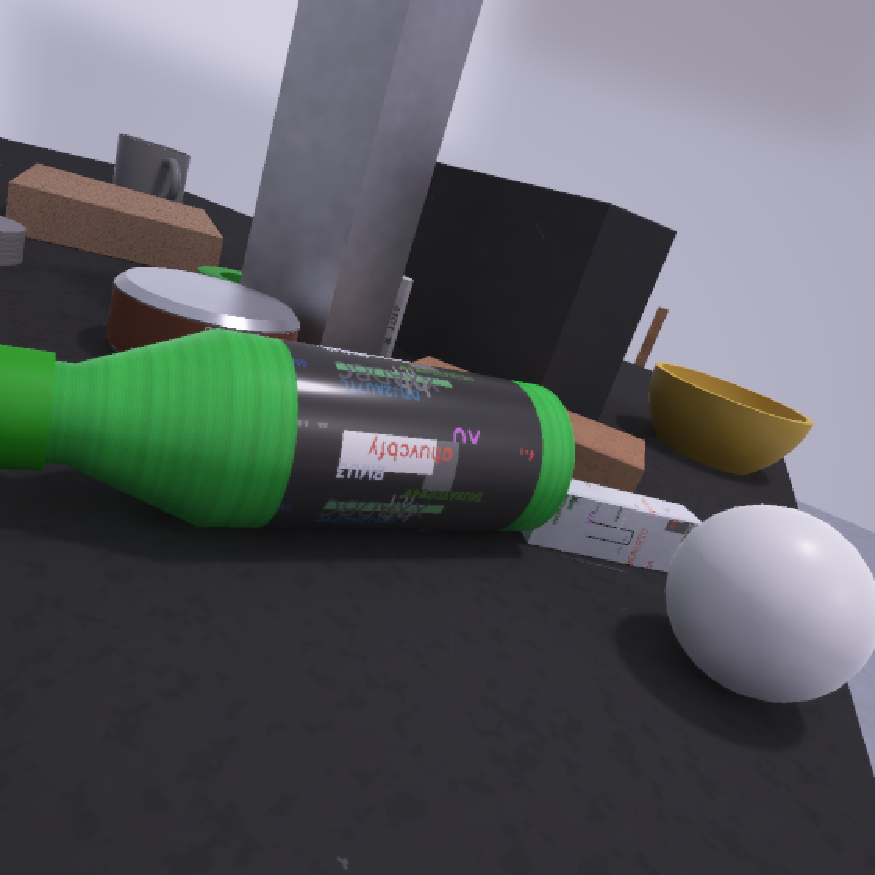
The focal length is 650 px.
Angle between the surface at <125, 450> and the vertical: 2 degrees
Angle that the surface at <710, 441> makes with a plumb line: 28 degrees
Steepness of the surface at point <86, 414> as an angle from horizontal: 68 degrees
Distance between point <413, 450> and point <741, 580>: 9.6 cm
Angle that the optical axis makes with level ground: 19 degrees
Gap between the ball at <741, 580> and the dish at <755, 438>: 22.0 cm
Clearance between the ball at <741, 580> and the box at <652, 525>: 3.1 cm
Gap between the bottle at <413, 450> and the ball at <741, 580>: 4.0 cm
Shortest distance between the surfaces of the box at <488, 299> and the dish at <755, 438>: 6.5 cm
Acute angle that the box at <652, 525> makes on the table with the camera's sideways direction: 9 degrees
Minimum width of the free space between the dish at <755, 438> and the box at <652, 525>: 17.7 cm
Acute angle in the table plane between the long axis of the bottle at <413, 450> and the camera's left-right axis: 28 degrees
